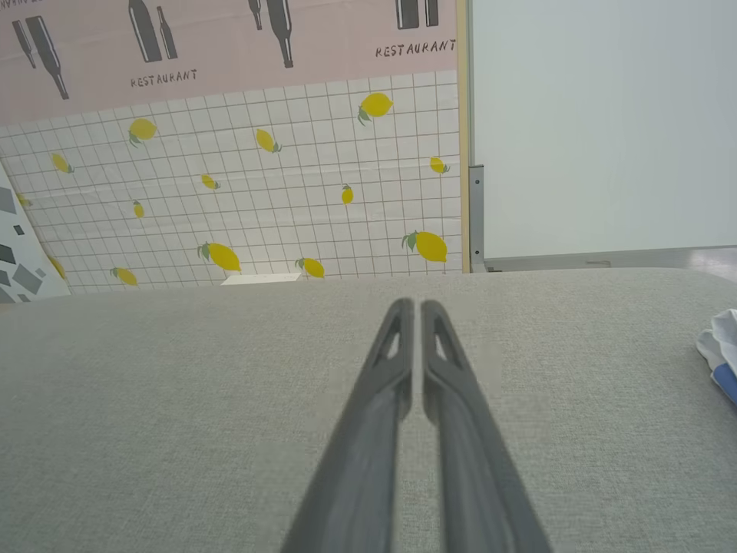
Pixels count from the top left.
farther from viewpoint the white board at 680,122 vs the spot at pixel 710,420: white board at 680,122
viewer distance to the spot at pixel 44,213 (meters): 1.151
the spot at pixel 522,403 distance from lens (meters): 0.275
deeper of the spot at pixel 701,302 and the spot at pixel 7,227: spot at pixel 7,227
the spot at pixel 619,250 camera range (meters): 1.043
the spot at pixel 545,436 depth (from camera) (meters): 0.247
